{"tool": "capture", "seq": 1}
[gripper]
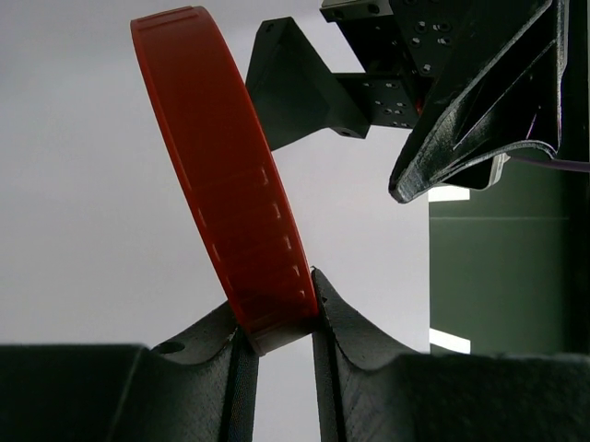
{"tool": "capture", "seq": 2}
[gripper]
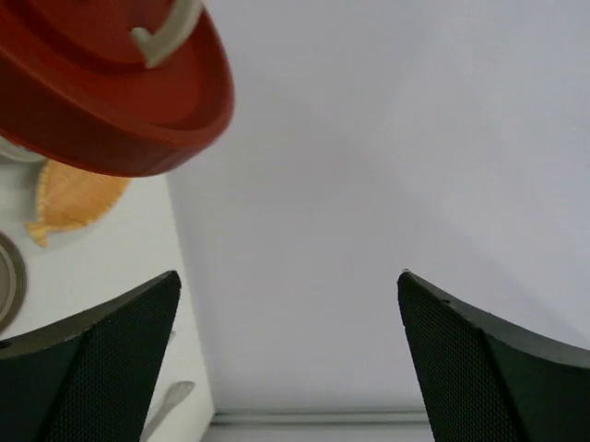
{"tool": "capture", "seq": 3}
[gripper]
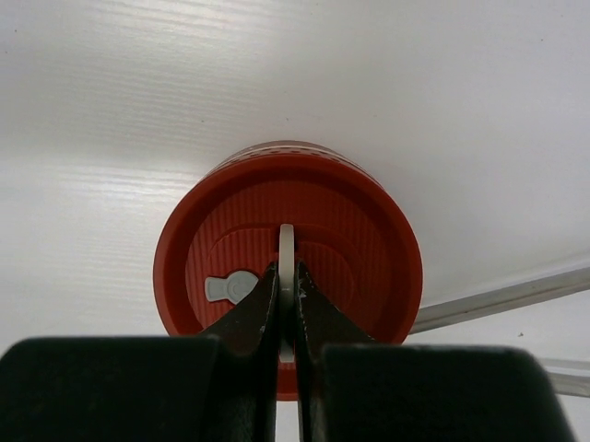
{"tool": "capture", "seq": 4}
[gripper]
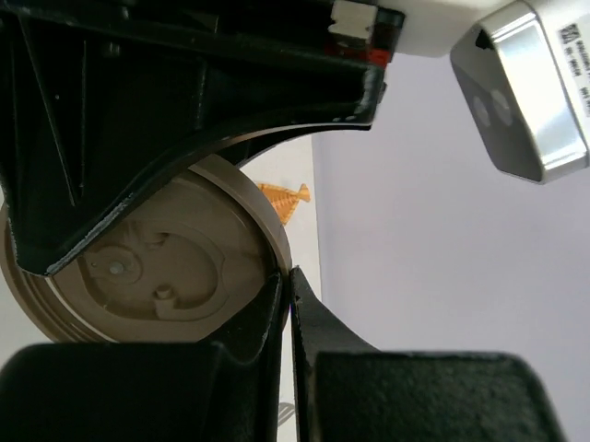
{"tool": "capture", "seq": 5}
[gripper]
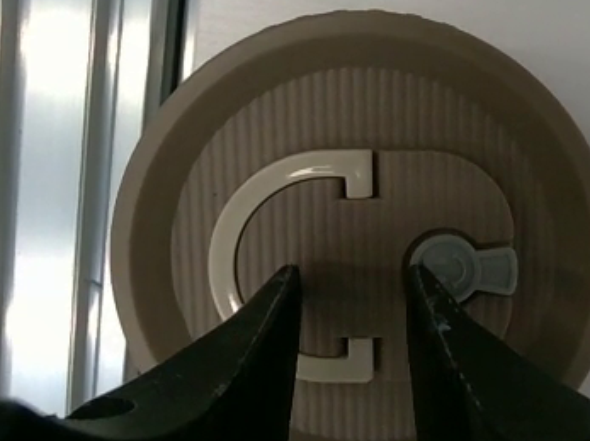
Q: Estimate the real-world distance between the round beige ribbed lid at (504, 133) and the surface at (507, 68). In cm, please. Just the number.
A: 1.5
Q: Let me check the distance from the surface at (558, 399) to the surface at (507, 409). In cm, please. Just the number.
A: 0.8
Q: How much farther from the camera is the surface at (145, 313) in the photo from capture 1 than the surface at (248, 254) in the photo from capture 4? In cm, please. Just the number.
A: 47.9
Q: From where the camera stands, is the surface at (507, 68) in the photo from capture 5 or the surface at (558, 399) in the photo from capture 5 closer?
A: surface at (558, 399) in the photo from capture 5
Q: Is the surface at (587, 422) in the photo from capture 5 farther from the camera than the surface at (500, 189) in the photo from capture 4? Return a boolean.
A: False
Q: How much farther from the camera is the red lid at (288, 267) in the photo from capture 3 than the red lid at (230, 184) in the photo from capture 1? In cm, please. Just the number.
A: 5.5
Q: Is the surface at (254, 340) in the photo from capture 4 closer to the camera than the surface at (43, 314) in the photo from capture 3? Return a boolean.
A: True
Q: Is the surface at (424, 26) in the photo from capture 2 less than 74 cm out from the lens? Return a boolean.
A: True
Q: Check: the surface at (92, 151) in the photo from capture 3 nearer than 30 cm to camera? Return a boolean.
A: True
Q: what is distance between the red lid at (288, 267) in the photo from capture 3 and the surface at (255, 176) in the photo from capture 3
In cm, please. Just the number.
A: 4.2
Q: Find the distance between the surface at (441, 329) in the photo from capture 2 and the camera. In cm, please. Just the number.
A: 10.8
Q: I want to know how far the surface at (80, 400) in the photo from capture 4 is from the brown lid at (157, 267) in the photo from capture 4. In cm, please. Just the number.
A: 12.4
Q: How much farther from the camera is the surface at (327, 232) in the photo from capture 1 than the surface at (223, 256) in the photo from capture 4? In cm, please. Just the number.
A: 62.3
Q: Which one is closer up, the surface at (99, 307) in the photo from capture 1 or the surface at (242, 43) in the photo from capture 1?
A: surface at (99, 307) in the photo from capture 1
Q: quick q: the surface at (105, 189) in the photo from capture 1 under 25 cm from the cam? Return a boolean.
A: False
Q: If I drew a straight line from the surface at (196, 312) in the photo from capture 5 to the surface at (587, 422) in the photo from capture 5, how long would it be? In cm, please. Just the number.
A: 10.9
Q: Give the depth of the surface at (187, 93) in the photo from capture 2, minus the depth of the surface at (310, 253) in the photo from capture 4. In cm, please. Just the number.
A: -53.6
